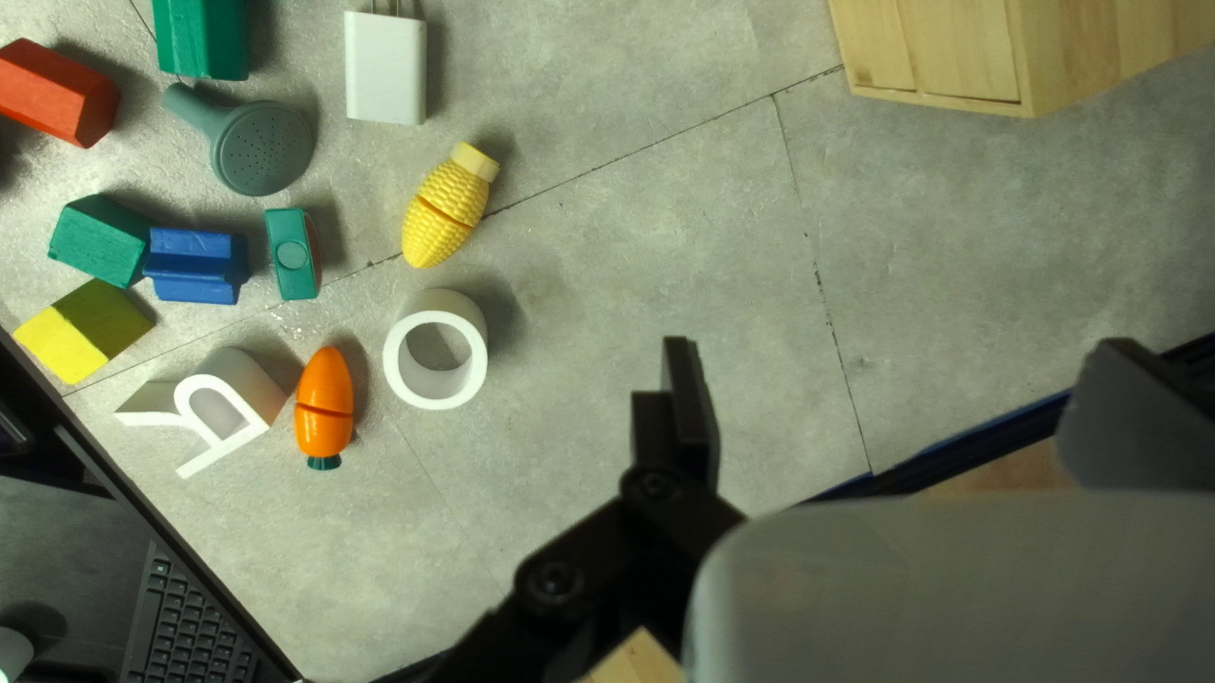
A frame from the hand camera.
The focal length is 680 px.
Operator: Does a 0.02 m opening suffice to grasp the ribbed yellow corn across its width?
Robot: Nope
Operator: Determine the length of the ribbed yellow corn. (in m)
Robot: 0.075 m
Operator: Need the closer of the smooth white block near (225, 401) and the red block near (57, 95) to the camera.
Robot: The red block
